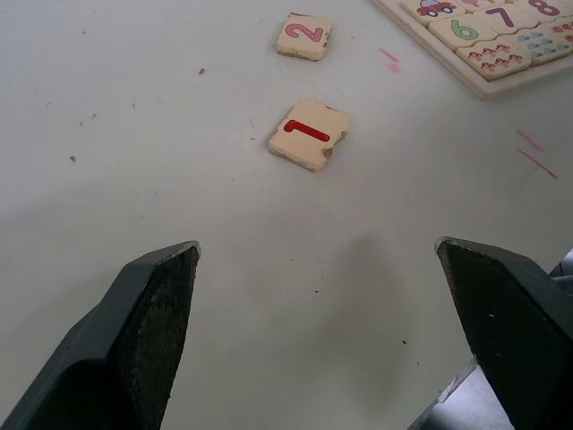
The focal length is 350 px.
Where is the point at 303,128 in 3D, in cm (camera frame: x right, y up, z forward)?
(0.7, 4.0, 16.4)

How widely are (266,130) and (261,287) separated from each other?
0.252ft

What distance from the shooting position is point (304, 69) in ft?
0.63

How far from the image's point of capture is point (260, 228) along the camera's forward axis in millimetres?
138

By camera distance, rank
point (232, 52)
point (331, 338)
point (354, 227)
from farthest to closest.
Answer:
1. point (232, 52)
2. point (354, 227)
3. point (331, 338)

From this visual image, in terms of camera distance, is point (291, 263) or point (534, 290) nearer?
point (534, 290)

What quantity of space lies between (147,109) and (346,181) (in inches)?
3.91

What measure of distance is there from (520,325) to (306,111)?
5.11 inches

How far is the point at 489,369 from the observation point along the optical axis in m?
0.08

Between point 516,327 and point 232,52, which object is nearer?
point 516,327

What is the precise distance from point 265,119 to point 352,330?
0.10m

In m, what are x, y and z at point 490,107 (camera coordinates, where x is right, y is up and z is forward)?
(0.108, 0.057, 0.187)

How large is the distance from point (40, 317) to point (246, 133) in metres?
0.11

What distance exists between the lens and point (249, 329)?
0.384 feet

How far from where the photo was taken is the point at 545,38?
217 millimetres

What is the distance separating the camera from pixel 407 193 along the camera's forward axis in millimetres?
153

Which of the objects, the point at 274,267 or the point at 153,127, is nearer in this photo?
the point at 274,267

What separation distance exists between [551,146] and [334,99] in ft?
0.36

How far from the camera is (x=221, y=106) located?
0.565ft

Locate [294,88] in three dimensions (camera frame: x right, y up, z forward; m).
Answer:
(0.004, 0.065, 0.183)

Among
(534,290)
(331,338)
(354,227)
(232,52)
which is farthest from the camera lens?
(232,52)

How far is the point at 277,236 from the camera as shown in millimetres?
137

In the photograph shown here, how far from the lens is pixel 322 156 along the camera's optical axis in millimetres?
155
